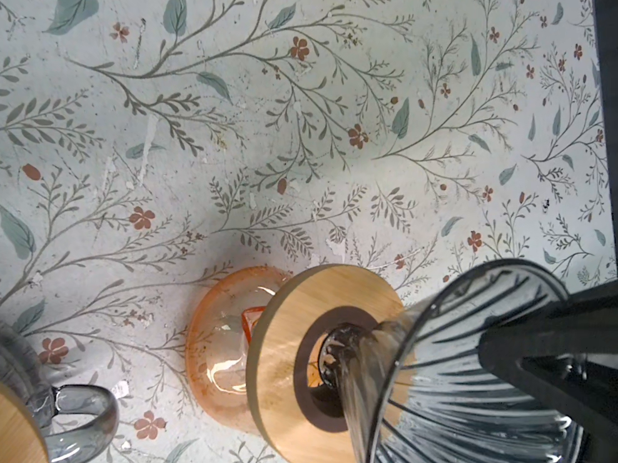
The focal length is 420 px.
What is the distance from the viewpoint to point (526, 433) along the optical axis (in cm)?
18.3

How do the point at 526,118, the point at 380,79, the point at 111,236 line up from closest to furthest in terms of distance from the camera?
the point at 111,236
the point at 380,79
the point at 526,118

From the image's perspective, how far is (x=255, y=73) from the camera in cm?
30.0

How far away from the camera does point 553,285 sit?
16.1cm

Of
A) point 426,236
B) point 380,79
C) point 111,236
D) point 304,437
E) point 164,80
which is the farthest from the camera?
point 426,236

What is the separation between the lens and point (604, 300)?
162mm

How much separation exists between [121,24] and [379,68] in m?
0.200

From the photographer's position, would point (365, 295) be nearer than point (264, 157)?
Yes

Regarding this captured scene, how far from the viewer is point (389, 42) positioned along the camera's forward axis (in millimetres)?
369

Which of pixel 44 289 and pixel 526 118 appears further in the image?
pixel 526 118

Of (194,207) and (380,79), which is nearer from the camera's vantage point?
(194,207)

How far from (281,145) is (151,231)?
11.0cm

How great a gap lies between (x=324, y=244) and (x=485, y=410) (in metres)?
0.167

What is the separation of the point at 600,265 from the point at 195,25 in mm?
536

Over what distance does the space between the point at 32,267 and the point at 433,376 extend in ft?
0.715

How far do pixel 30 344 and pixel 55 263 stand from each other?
44 mm

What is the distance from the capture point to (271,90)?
307 mm

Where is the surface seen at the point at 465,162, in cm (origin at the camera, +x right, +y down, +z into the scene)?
(14.3, -5.8, 41.8)

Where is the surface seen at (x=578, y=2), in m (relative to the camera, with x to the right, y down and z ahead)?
(0.292, -0.233, 0.520)

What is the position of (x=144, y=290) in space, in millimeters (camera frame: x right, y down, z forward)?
(-104, 35, 253)

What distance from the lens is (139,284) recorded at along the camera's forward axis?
252 millimetres

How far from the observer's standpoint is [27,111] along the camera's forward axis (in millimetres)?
222

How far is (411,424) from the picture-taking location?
0.634 feet
